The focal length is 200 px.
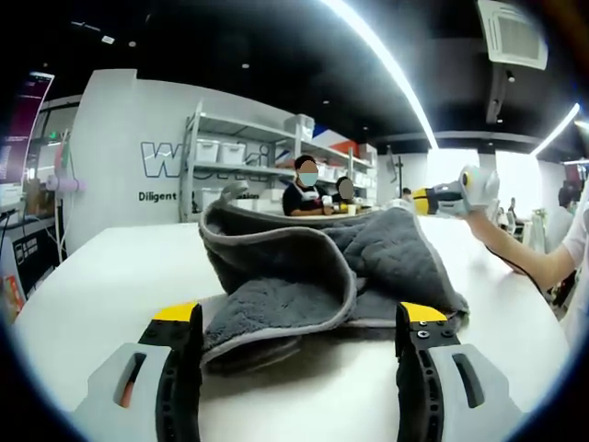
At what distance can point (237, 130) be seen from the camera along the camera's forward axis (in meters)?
2.410

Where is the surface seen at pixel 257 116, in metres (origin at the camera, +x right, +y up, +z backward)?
(-0.702, 1.793, -2.965)

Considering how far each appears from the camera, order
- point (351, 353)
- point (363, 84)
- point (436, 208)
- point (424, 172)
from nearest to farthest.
1. point (351, 353)
2. point (436, 208)
3. point (363, 84)
4. point (424, 172)

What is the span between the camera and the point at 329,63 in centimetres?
209.6

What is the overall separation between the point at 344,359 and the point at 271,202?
2.603 meters

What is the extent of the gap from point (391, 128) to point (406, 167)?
63.75 inches

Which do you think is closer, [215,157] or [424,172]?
[215,157]

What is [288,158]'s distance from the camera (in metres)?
3.392

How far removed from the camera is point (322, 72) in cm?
229.6

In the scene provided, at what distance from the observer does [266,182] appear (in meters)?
3.244

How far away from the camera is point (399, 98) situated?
2840 millimetres

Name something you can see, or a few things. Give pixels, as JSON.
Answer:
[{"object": "grey plush towel", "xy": [322, 267]}, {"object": "white table", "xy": [110, 267]}]

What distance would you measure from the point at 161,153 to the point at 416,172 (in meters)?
6.272

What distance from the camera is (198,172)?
237.9 cm

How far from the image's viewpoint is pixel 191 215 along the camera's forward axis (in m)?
1.871

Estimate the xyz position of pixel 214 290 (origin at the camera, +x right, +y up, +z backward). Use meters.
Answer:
(-0.105, -0.087, -0.220)

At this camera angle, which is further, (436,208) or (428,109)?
(428,109)

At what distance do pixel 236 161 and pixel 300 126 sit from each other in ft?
4.170
